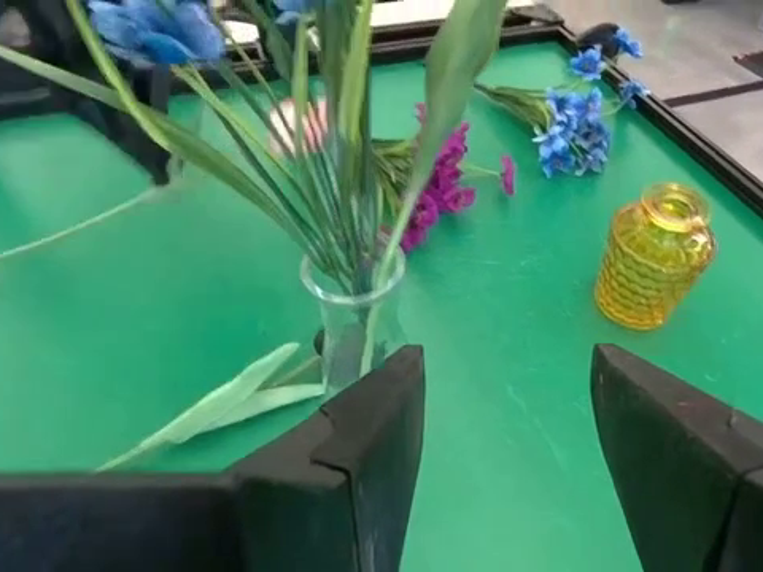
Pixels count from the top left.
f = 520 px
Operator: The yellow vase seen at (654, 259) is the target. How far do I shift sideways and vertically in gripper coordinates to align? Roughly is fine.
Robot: 12 centimeters right, then 5 centimeters down
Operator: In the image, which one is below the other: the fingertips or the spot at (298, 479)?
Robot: the spot at (298, 479)
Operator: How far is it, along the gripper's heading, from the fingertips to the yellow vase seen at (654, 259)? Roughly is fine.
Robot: 23 centimeters
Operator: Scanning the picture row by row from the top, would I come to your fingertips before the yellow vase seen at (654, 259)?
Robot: no
